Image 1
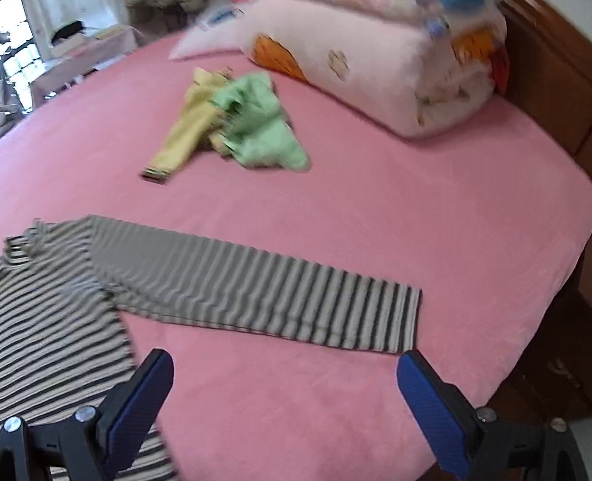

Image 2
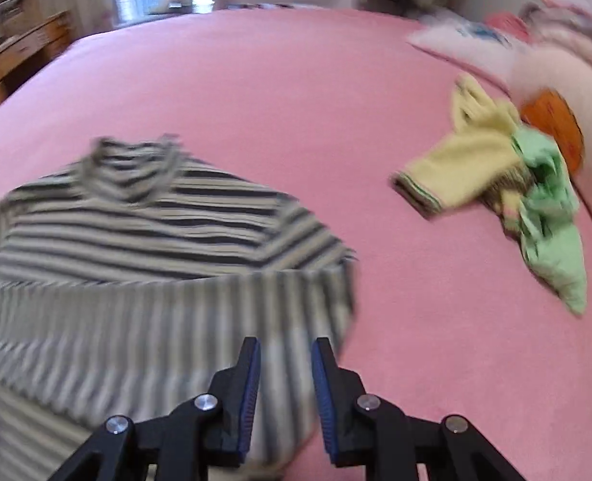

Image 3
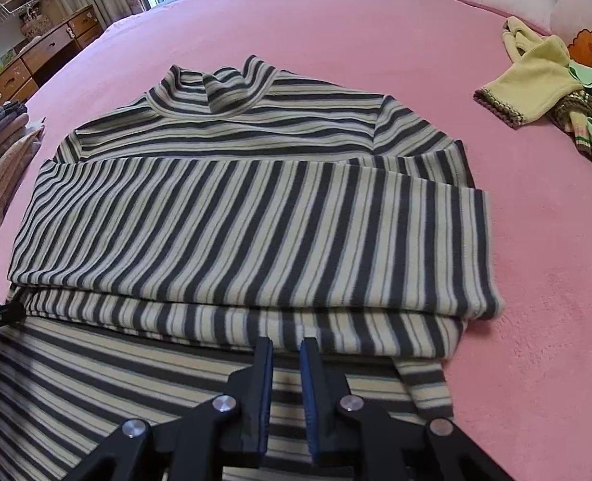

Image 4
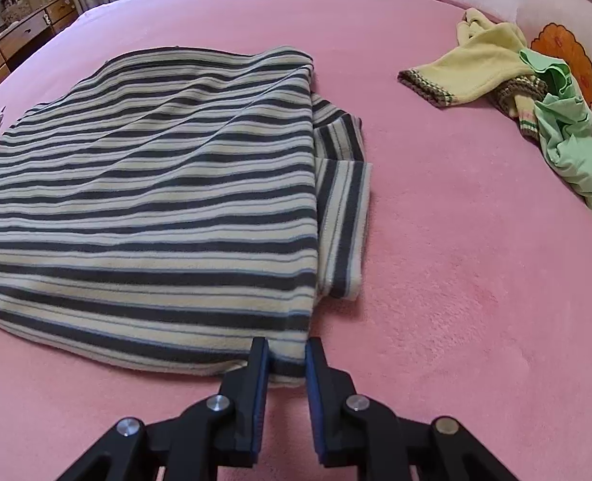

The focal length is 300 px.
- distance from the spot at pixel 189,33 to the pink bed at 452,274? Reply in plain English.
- The direct distance between the spot at pixel 189,33 and the pink bed at 452,274 works out to 45.2 cm.
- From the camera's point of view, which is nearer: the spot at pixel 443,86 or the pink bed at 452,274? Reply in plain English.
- Of the spot at pixel 443,86 and the pink bed at 452,274, the one in front from the camera's view is the pink bed at 452,274.
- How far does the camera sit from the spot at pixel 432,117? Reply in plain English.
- The spot at pixel 432,117 sits 24.0 cm from the camera.
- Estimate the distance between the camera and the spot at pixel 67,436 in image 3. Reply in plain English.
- The estimated depth of the spot at pixel 67,436 in image 3 from the camera is 11.8 cm.
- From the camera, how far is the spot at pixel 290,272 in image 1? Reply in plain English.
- The scene depth at the spot at pixel 290,272 in image 1 is 38.1 cm.
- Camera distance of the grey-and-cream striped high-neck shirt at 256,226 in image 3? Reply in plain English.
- Measured from the camera, the grey-and-cream striped high-neck shirt at 256,226 in image 3 is 18.1 cm away.
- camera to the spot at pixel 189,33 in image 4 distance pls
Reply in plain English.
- Seen from the camera, the spot at pixel 189,33 in image 4 lies at a depth of 34.1 cm.
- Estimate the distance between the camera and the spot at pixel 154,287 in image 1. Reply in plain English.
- From where the picture was taken, the spot at pixel 154,287 in image 1 is about 36.6 cm away.
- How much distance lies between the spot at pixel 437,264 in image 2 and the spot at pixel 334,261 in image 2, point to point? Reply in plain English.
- The Euclidean distance from the spot at pixel 437,264 in image 2 to the spot at pixel 334,261 in image 2 measures 10.5 cm.
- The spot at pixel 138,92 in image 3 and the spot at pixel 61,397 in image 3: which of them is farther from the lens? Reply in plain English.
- Of the pair the spot at pixel 138,92 in image 3 and the spot at pixel 61,397 in image 3, the one farther out is the spot at pixel 138,92 in image 3.
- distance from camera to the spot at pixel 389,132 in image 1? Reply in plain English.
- The spot at pixel 389,132 in image 1 is at a depth of 58.3 cm.
